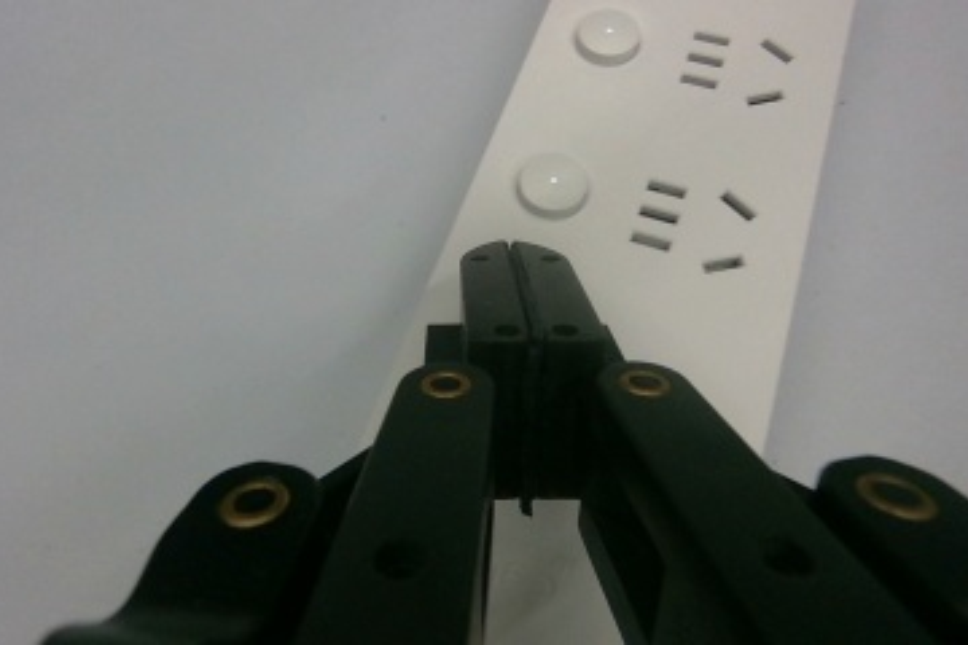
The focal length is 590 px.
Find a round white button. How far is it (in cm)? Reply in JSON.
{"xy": [549, 184], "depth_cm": 12.5}
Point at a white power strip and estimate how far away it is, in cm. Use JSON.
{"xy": [689, 270], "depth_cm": 11.7}
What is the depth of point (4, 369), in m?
0.157
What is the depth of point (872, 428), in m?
0.131
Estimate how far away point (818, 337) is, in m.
0.139
